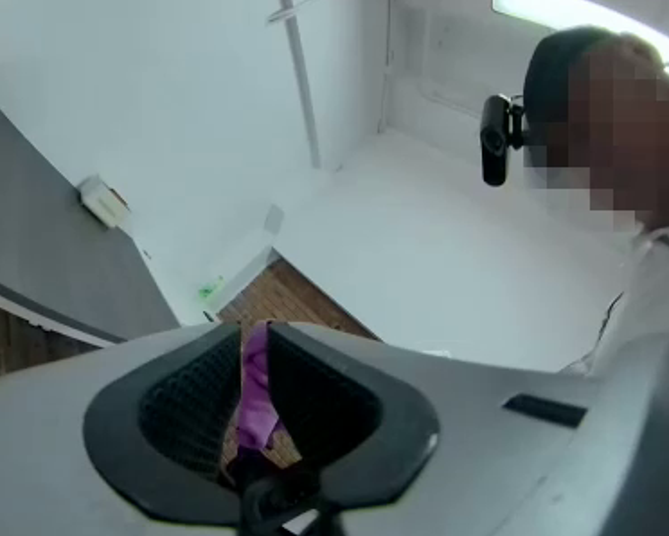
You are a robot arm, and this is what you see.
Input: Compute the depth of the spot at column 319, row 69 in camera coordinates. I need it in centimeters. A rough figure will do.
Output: The distance from the camera to the spot at column 319, row 69 is 138 centimeters.
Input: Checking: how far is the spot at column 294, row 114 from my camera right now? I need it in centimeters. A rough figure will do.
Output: In this image, the depth of the spot at column 294, row 114 is roughly 151 centimeters.
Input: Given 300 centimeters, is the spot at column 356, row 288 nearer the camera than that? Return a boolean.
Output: true
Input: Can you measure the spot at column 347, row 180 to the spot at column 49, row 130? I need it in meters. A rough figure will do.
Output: Measured in 3D, the distance from the spot at column 347, row 180 to the spot at column 49, row 130 is 2.11 meters.
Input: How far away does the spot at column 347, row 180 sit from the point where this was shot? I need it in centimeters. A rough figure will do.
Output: Along the camera's viewing axis, the spot at column 347, row 180 is 228 centimeters out.
